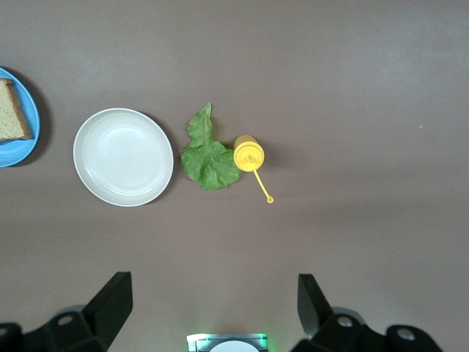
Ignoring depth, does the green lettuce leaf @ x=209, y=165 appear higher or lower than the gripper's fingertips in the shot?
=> Higher.
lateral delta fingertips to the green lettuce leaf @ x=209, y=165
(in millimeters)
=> 40 mm to the left.
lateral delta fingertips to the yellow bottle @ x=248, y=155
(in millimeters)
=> 31 mm to the right.
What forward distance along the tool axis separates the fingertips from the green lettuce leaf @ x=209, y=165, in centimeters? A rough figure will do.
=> ~41 cm.
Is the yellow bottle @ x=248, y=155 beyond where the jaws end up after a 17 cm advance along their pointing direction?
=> Yes.
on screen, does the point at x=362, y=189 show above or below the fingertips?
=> Above.
